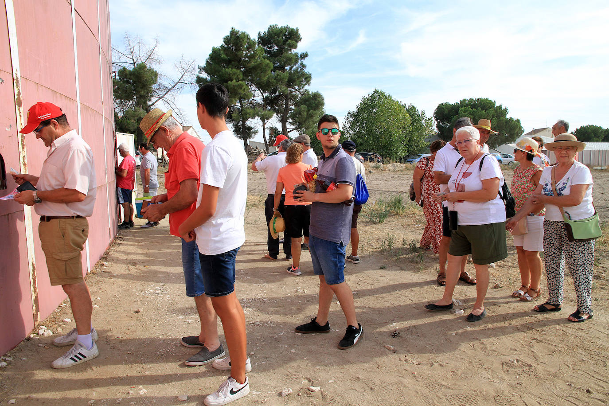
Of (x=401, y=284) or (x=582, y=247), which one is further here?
(x=401, y=284)

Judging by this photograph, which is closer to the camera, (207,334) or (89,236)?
(207,334)

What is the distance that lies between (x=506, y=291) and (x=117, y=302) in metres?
4.69

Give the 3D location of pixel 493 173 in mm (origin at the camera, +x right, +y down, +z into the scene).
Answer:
(1783, -277, 3541)

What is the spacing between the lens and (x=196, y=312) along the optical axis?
4082mm

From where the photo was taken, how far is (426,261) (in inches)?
237

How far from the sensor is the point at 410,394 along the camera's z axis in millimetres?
2715

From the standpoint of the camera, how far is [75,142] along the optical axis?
288 centimetres

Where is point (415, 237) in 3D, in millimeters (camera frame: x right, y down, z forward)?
(2298, 714, 7820)

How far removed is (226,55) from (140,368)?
114 feet

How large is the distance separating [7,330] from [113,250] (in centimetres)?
345

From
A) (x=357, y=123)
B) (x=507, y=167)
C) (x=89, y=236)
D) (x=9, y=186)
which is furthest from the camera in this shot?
(x=357, y=123)

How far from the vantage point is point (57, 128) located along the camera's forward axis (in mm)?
2896

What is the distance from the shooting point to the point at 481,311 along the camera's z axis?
388 cm

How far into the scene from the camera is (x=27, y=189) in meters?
2.81

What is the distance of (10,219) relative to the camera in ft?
10.2

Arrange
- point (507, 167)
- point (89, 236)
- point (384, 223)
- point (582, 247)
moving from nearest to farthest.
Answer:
point (582, 247)
point (89, 236)
point (384, 223)
point (507, 167)

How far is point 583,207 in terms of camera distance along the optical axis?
3773mm

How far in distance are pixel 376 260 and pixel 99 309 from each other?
4.01 m

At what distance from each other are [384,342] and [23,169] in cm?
357

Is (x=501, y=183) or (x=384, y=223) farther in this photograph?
(x=384, y=223)

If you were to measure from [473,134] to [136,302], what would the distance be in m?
4.08

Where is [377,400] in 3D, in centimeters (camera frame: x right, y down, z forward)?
(51, 139, 264)
